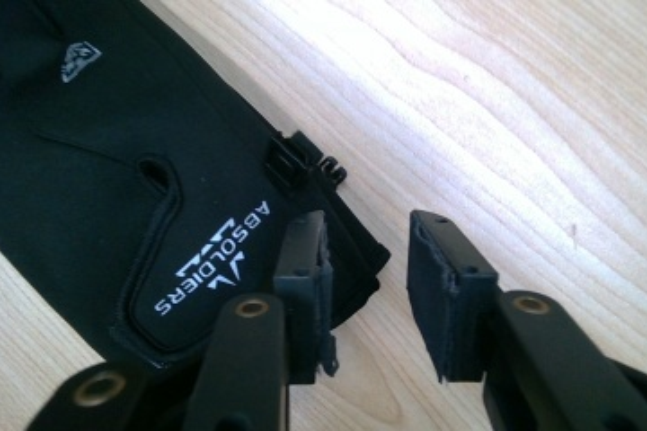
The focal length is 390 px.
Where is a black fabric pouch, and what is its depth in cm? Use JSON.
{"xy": [133, 185], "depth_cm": 13.2}
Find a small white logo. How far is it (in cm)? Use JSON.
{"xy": [81, 56], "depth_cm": 13.9}
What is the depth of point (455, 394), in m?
0.15
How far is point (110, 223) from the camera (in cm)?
13.1
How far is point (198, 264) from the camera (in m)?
0.13
